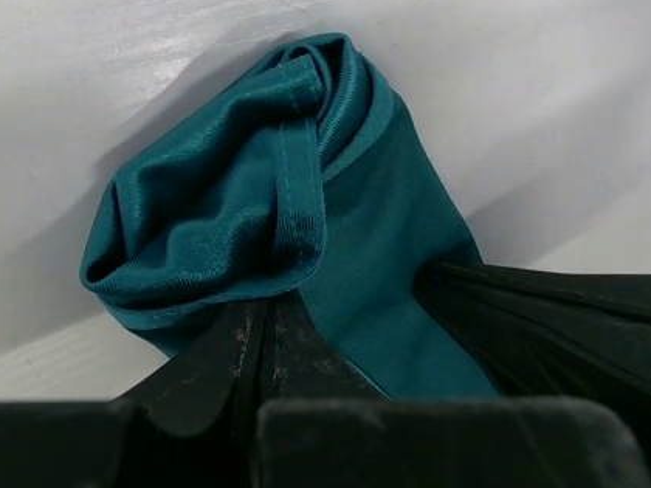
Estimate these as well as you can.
[request] How far back from the lens is the spot at pixel column 371, row 301 (metres)?
[reply] Roughly 0.183m from the viewpoint.
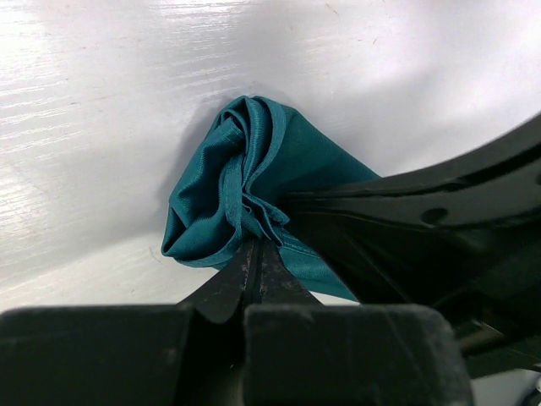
[request] How far back from the lens is the spot at pixel column 106, row 276 (metres)?
[reply] Roughly 0.161m from the viewpoint.
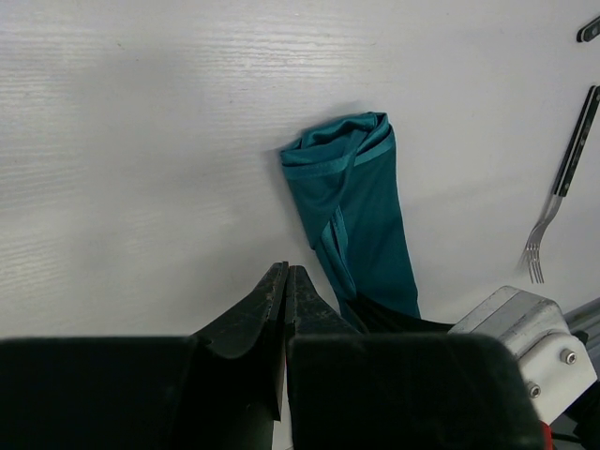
[request] How far back from the lens is the spot at pixel column 136, row 293 (metres)?
[reply] Roughly 0.228m from the viewpoint.
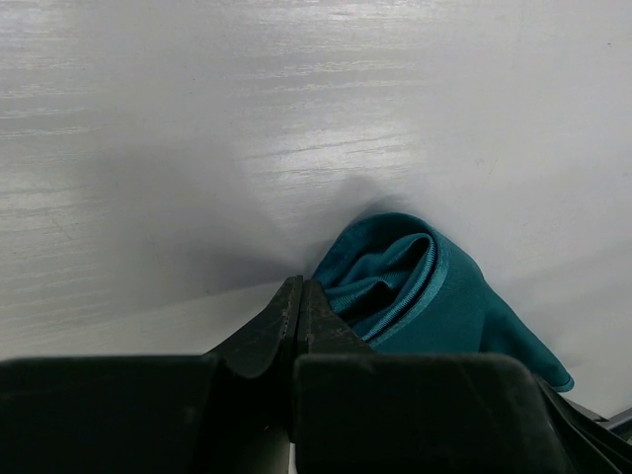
[request] How far back from the lens is the spot at pixel column 447, row 60 (metres)?
[reply] Roughly 0.131m from the viewpoint.
